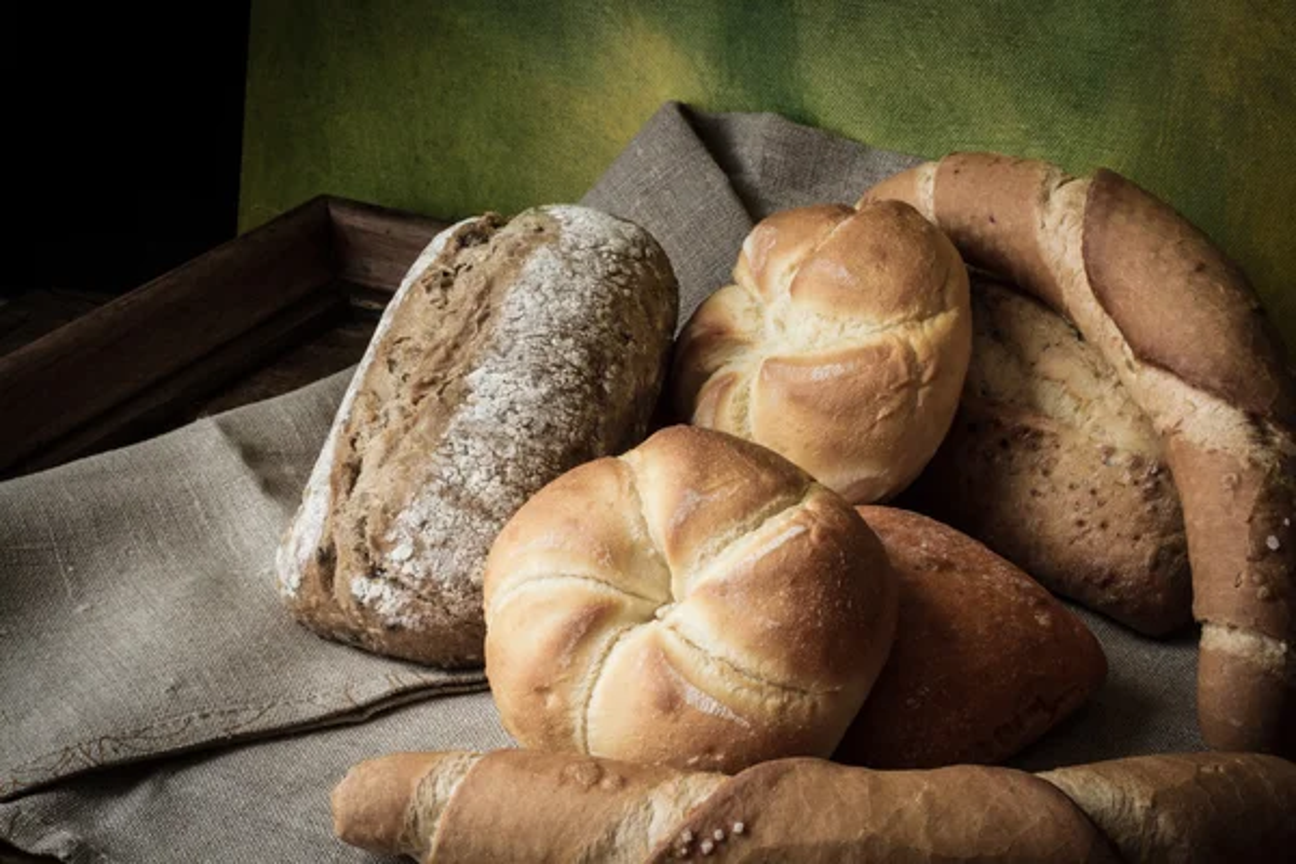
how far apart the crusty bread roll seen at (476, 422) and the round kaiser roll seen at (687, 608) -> 0.109 meters
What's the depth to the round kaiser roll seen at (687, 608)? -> 0.482 meters
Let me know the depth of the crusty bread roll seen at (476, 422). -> 0.566 meters
